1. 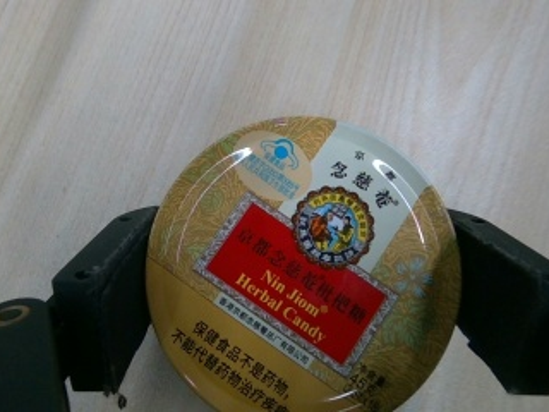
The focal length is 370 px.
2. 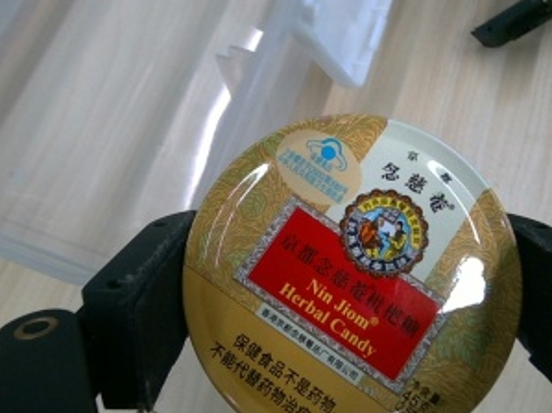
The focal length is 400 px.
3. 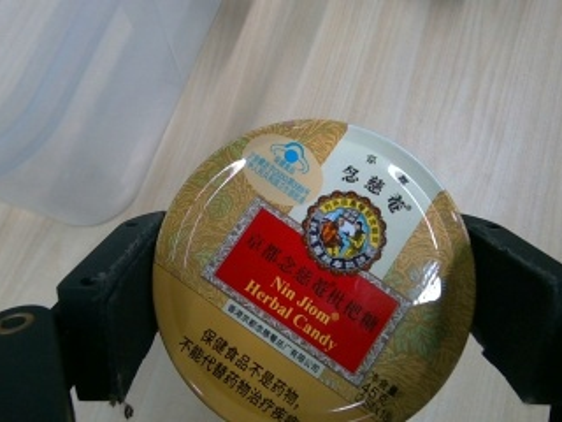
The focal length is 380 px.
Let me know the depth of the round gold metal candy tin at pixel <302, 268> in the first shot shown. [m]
0.078m.

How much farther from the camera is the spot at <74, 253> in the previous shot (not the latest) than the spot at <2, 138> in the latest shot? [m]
0.143m.

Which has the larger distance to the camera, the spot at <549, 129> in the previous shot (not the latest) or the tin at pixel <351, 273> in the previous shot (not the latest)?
The spot at <549, 129> in the previous shot (not the latest).

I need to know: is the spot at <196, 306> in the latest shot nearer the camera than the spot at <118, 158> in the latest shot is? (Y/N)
Y.

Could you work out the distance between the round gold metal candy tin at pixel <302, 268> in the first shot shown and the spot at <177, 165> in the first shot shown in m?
0.054m.

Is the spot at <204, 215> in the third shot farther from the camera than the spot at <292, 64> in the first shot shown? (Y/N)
N.

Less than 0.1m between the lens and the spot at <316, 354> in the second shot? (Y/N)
Y.

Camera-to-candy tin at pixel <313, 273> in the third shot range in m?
0.080m.

